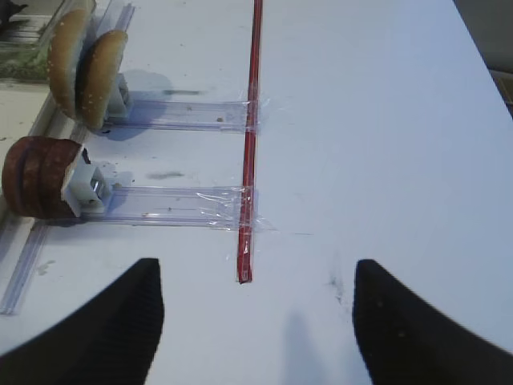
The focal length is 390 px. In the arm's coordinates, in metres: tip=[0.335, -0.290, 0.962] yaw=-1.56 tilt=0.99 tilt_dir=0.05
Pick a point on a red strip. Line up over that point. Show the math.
Red strip: pixel (249, 153)
Where the gripper would land: (270, 379)
Error right in the image ≈ -0.016 m
Error up in the image ≈ 0.194 m
Image right, in the arm's axes = (cos(yaw), sin(yaw)) = (cos(-1.56), sin(-1.56)) = (0.011, -1.000)
Image up, in the arm's axes = (-sin(yaw), cos(yaw)) = (1.000, 0.011)
Move = error right * image right + error up * image up = -0.016 * (0.011, -1.000) + 0.194 * (1.000, 0.011) = (0.194, 0.018) m
Target = tip + move = (0.335, -0.290) + (0.194, 0.018) = (0.529, -0.272) m
Distance to move = sqrt(0.194^2 + 0.018^2) = 0.195 m
Lined up before the move (within 0.02 m)? 0.195 >= 0.02, so no
